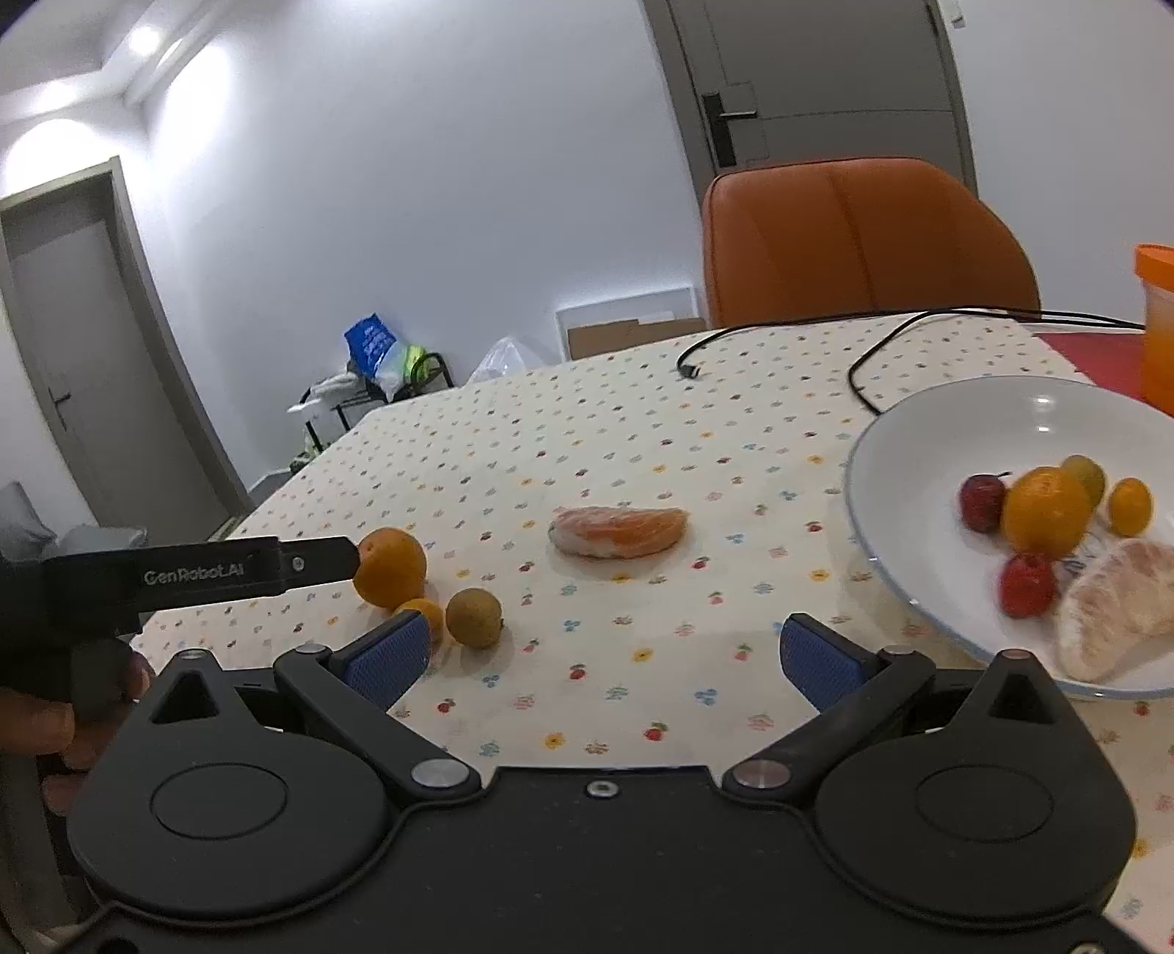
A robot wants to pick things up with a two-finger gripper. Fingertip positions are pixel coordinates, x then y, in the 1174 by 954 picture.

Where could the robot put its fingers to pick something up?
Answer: [[435, 653], [526, 604]]

